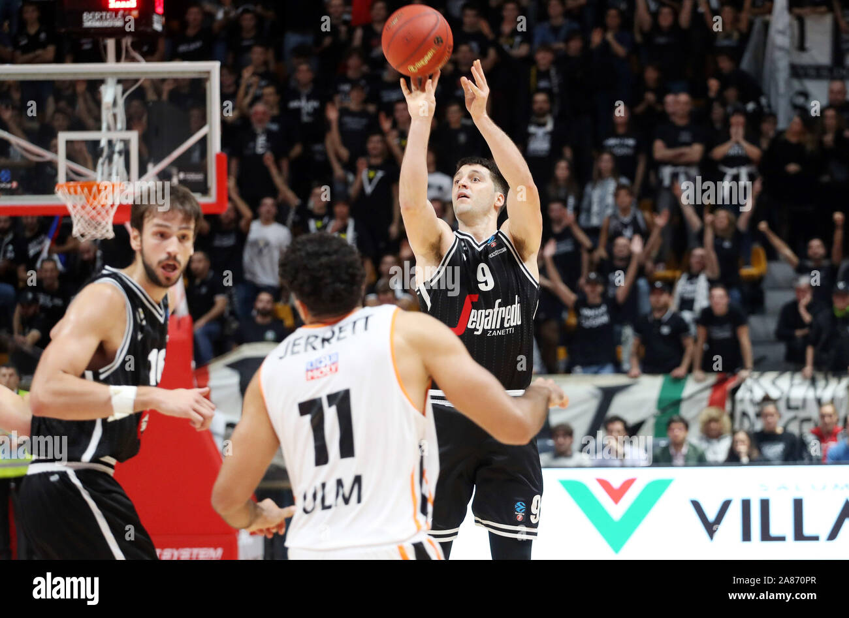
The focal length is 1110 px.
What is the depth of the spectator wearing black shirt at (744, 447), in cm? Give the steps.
Edge pixels: (725, 459), (763, 459)
True span ≈ 30.9 cm
Apparent span = 763 − 725 = 38 px
Distance = focal length × true span ÷ apparent span = 1110 × 30.9 ÷ 38 = 902.6 cm
